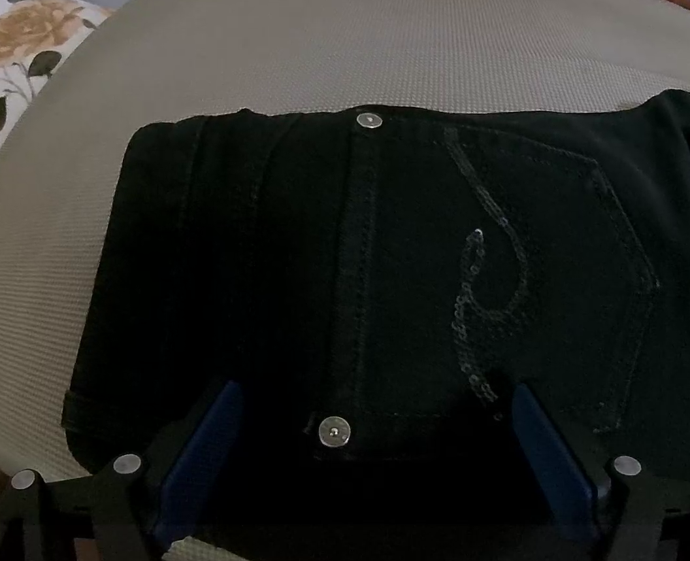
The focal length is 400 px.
- the beige padded table near (374, 46) z-depth: 25 centimeters
- closest to lens, the surface at (585, 325) or the surface at (104, 82): the surface at (585, 325)
- camera depth of the surface at (356, 441): 11 centimeters
- camera-to-surface at (198, 408) distance: 9 centimeters
